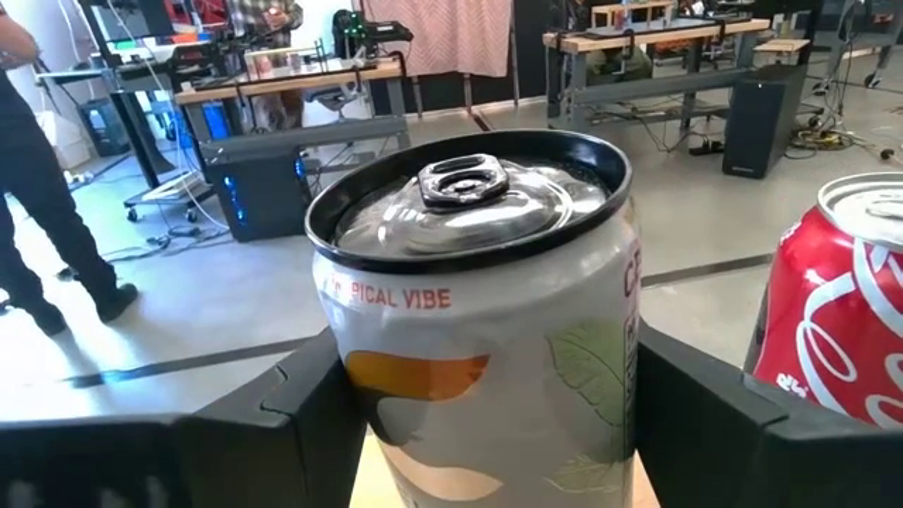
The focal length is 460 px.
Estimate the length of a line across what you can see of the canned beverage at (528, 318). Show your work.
Physical size ≈ 5.2 cm
Edges: (328, 318), (638, 318)
Size in pixels = 638 − 328 = 310 px
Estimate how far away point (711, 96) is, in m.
3.611
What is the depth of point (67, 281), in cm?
251.0
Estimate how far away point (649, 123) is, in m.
3.427
